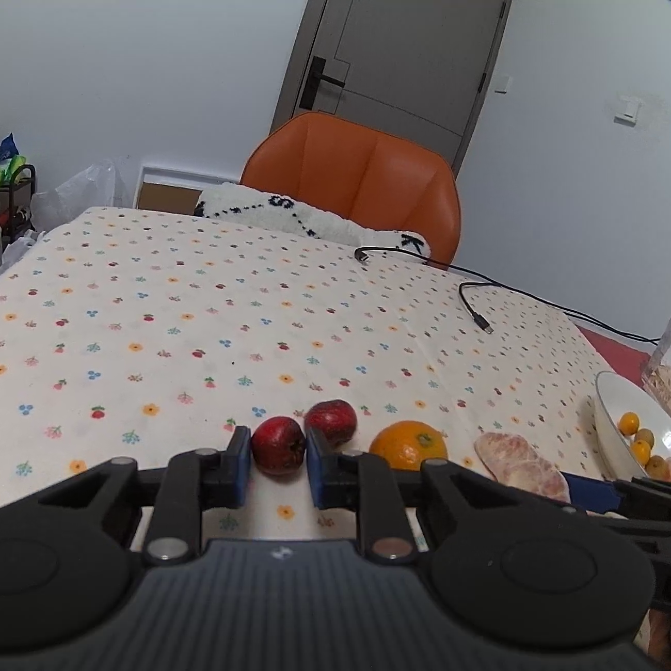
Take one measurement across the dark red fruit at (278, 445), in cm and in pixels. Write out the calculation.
Physical size ≈ 2.6 cm
Edges: (278, 416), (278, 475)
Apparent size = 475 - 416 = 59 px
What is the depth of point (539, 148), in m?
1.034
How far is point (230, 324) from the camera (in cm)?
25.2
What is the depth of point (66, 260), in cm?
26.5
